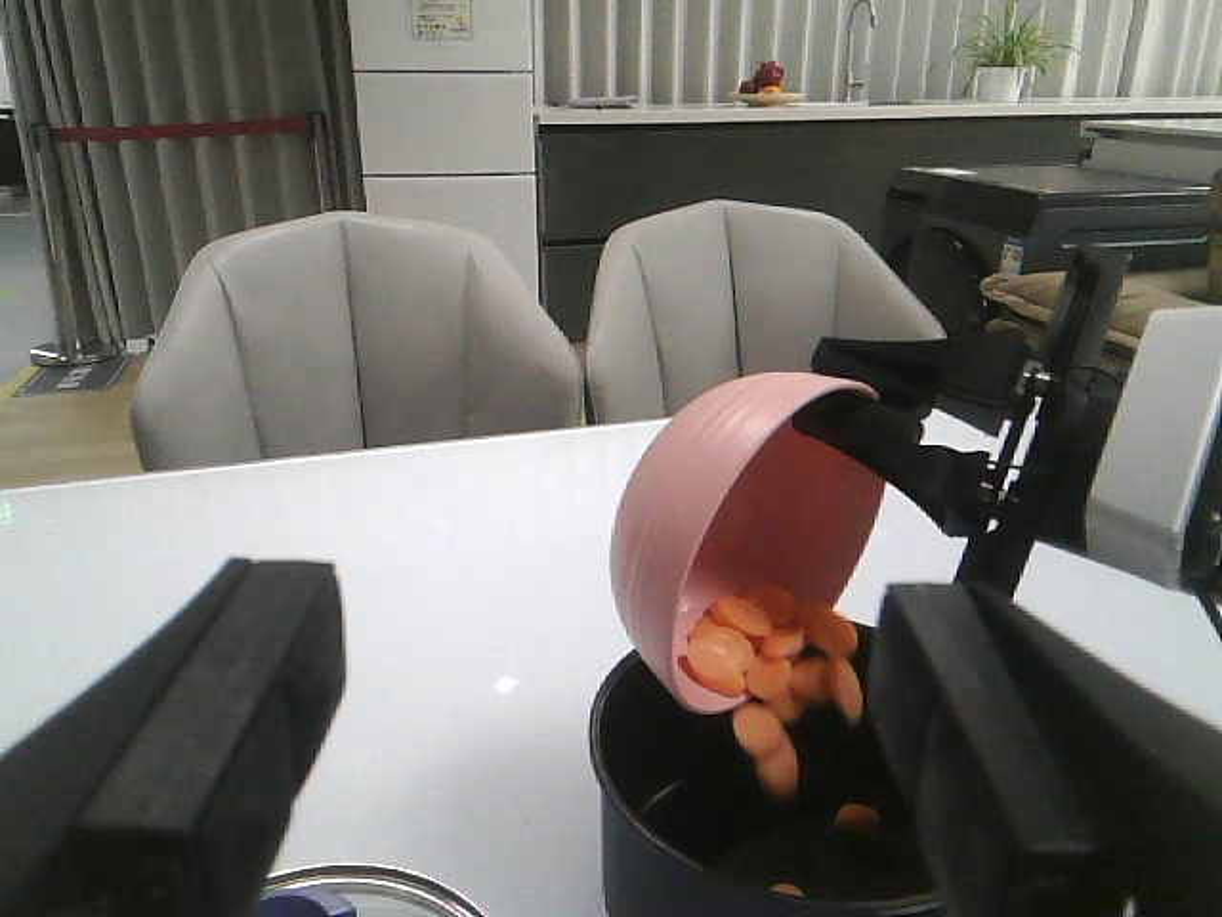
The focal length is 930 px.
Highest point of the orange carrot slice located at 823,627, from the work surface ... 12.6 cm
